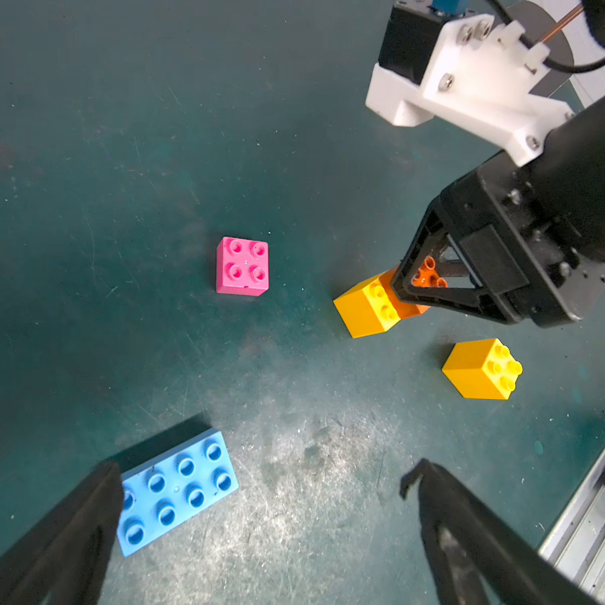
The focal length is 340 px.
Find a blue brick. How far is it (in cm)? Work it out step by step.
Pixel: (188, 477)
Opposite edges: (151, 460), (187, 519)
Size in the image = √((187 − 151)² + (519 − 460)²) = 69 px
Real size ≈ 3.4 cm
Depth = focal length × real size ÷ size in the image = 340 × 3.4 ÷ 69 = 16.8 cm
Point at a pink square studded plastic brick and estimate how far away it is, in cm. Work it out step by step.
Pixel: (242, 255)
Opposite edges: (242, 294), (243, 239)
Size in the image = √((243 − 242)² + (294 − 239)²) = 55 px
Real size ≈ 3.4 cm
Depth = focal length × real size ÷ size in the image = 340 × 3.4 ÷ 55 = 21.0 cm
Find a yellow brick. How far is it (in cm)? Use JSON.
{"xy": [481, 368], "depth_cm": 25.2}
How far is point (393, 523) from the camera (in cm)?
23.8
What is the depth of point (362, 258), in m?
0.279
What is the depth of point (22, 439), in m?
0.172
